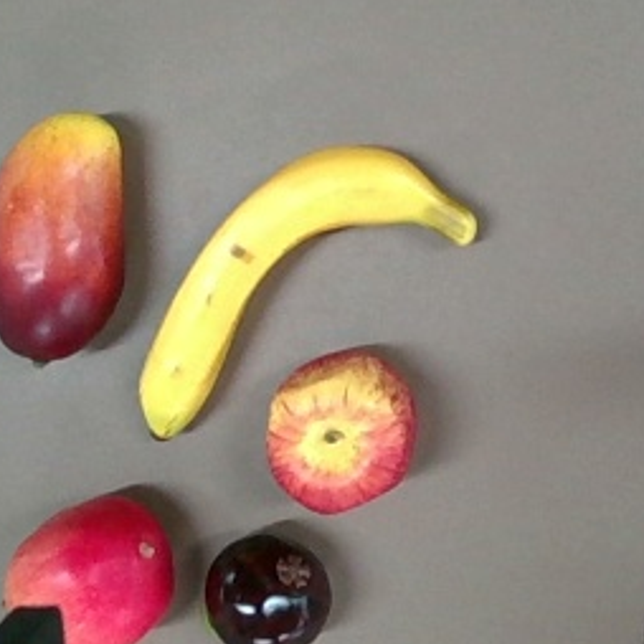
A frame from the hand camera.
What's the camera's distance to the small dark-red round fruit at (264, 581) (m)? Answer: Roughly 0.459 m.
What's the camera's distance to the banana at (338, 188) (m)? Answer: Roughly 0.459 m.
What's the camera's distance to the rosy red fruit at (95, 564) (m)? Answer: Roughly 0.456 m.
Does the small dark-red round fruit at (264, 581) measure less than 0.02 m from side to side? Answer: No
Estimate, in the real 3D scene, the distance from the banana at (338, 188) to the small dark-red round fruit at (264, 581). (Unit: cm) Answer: They're about 18.7 cm apart.
